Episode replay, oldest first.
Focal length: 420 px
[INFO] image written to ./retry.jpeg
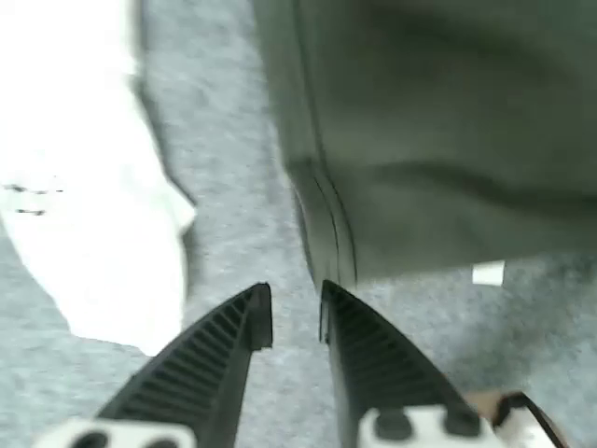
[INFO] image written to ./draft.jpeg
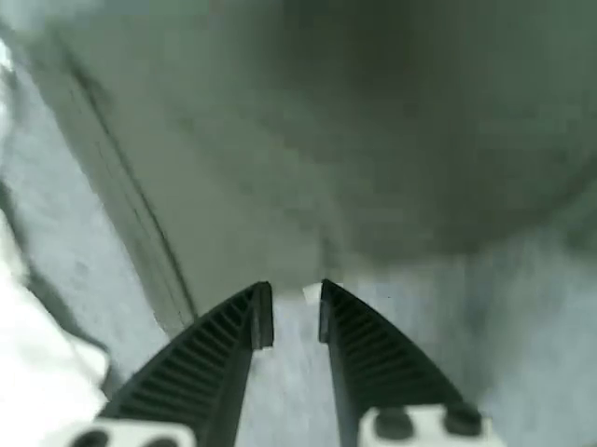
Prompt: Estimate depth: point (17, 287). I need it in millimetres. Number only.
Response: 212

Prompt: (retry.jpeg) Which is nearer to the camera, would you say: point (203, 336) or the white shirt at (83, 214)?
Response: point (203, 336)

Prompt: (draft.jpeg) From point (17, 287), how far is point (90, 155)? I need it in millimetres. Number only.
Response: 76

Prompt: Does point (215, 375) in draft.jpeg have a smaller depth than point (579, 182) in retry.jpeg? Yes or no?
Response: yes

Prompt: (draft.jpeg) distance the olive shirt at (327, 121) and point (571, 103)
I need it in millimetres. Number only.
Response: 114

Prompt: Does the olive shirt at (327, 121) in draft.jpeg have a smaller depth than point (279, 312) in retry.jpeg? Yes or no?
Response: yes

